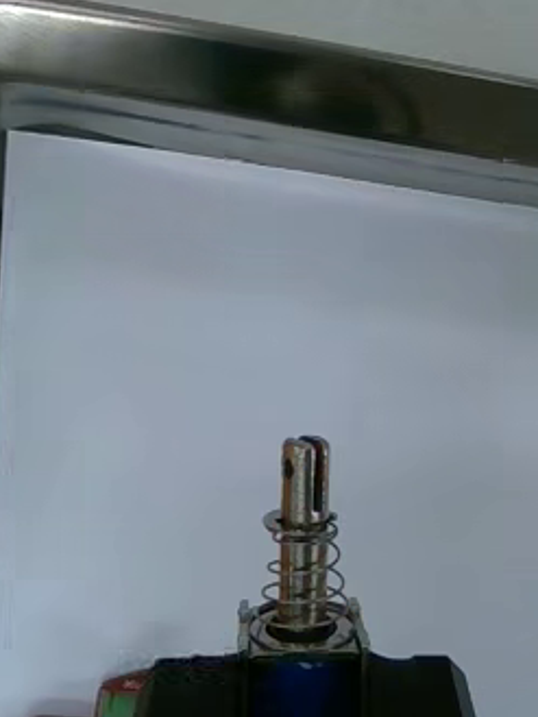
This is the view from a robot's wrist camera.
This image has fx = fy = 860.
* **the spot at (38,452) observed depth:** 16.8 centimetres
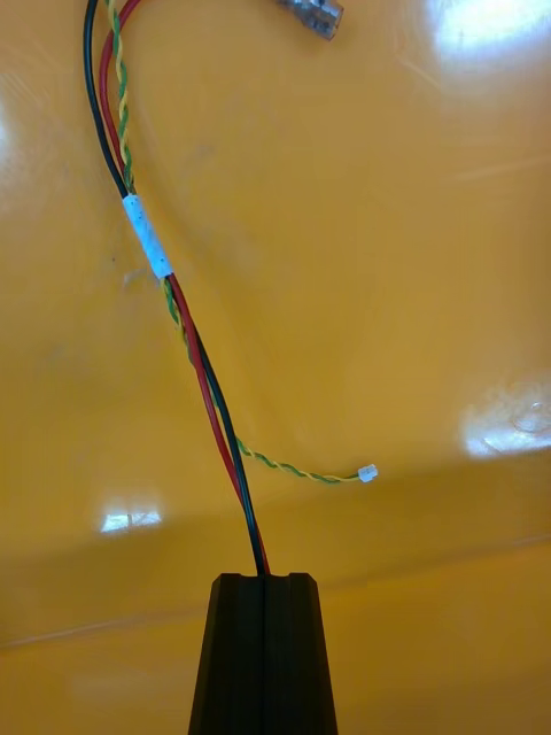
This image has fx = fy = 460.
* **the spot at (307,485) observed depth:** 15.8 centimetres
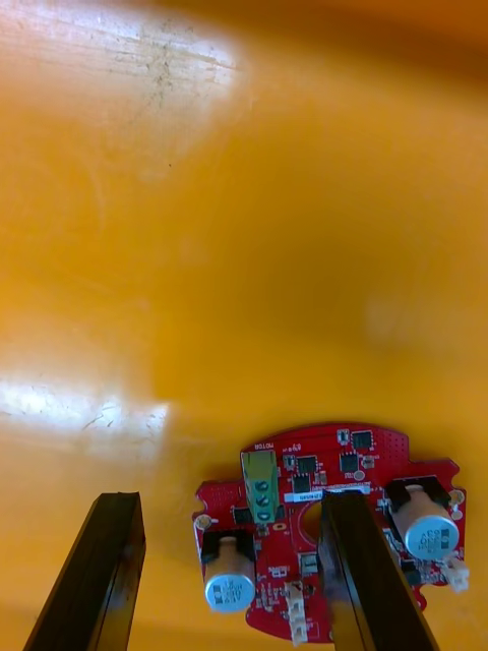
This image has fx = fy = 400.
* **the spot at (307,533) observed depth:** 13.5 centimetres
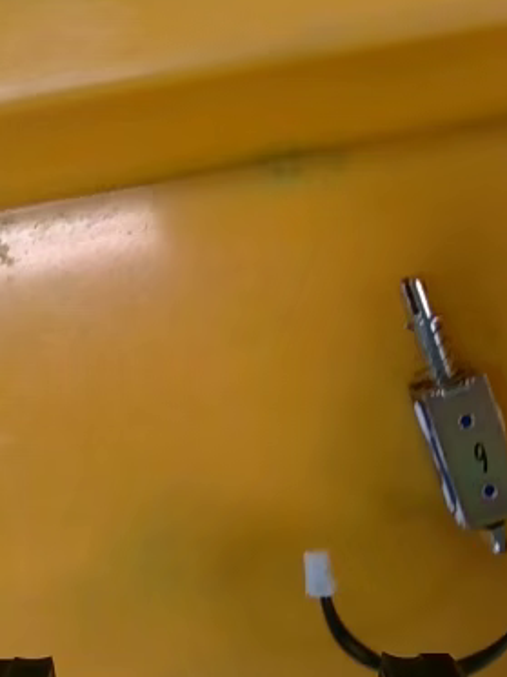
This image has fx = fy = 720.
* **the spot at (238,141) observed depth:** 14.0 centimetres
